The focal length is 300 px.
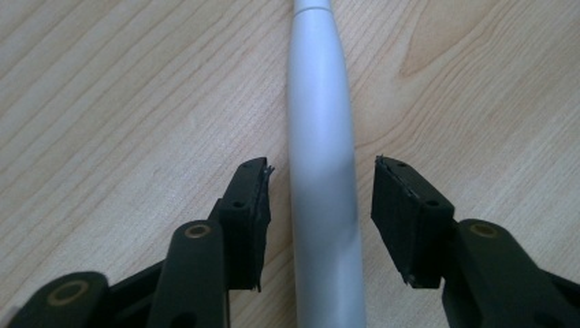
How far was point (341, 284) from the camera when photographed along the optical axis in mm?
105

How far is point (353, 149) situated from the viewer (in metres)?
0.106

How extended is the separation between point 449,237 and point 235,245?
0.166 ft

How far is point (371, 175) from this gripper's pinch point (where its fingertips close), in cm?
2.9

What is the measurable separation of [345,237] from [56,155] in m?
0.120

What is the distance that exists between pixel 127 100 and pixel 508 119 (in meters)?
0.166

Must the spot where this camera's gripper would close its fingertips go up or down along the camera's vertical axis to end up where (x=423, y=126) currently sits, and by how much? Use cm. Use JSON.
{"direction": "up", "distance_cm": 2.4}

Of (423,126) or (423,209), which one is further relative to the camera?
(423,126)

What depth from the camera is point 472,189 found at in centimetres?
12.9

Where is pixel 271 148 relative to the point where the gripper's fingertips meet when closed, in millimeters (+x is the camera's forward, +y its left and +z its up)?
(12, 17, 14)

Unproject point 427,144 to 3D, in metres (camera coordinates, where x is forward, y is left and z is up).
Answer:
(0.129, -0.060, 0.009)

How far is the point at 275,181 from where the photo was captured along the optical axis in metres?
0.125

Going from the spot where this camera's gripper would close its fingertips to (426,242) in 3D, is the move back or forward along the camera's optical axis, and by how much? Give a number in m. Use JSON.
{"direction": "back", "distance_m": 0.043}

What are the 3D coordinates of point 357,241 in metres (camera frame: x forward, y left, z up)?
(0.097, -0.022, -0.025)

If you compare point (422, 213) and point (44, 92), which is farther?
point (44, 92)

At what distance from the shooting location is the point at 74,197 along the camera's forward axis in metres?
0.120

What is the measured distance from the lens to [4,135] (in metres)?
0.120

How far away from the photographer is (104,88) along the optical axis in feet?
0.405

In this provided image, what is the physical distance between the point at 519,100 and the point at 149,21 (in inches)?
6.56

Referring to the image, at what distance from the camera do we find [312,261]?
10.7cm

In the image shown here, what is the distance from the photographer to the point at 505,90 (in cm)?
13.3

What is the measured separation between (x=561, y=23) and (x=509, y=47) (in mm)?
27

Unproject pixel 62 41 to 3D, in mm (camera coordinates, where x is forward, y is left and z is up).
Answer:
(123, 96, 51)

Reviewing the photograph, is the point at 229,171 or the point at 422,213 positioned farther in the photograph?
the point at 229,171
